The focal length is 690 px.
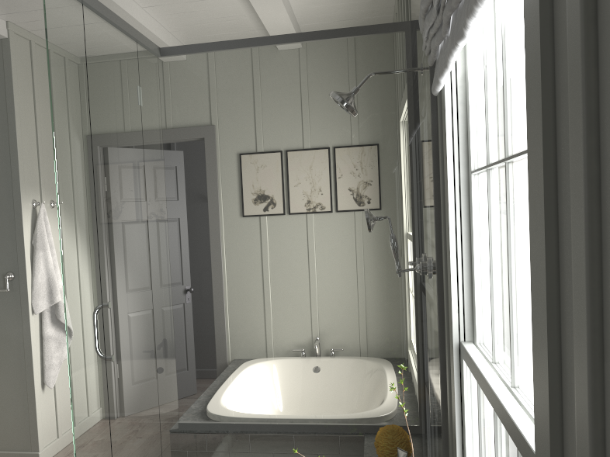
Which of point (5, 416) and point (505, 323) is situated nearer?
point (505, 323)

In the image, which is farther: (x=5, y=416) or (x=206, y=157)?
(x=5, y=416)

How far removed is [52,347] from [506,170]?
3.68 m

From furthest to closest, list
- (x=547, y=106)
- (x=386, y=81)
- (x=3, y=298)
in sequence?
(x=3, y=298) → (x=386, y=81) → (x=547, y=106)

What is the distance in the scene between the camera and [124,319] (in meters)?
2.14

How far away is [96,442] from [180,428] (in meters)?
0.29

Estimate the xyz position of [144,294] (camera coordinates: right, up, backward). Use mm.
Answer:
(-509, -209, -2135)

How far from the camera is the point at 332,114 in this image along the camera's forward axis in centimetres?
207

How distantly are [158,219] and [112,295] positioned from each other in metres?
0.29

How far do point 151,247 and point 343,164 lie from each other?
647mm

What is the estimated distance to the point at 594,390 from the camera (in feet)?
2.13

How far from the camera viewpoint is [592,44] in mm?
643

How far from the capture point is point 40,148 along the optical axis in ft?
14.4

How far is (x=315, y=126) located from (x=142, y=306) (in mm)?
777

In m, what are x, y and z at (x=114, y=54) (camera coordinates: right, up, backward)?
(-0.60, 0.55, -2.12)

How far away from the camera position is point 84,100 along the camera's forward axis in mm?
2137

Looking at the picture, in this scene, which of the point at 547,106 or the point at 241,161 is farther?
the point at 241,161

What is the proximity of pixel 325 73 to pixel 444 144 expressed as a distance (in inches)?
17.9

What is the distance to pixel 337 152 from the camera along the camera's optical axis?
207cm

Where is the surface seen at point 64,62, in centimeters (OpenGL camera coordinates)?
(-76, 53, -214)

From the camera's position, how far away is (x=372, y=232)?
2.06m

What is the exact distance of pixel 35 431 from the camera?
4.14 meters

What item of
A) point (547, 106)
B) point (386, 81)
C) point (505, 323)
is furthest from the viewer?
point (386, 81)
